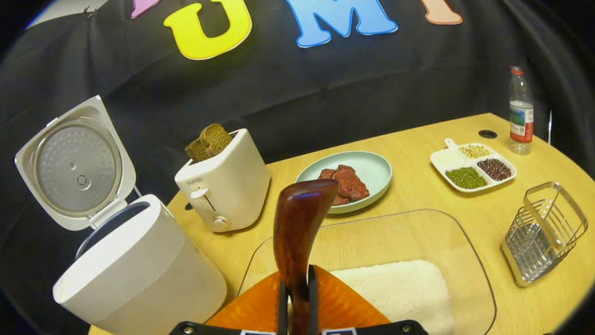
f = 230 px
Point column 169, row 286 is at a depth of 184mm.
The estimated depth of point column 280, row 65 from the camera is 655mm.
A straight line from point column 463, row 98 to point column 387, row 261 would be 734mm long.
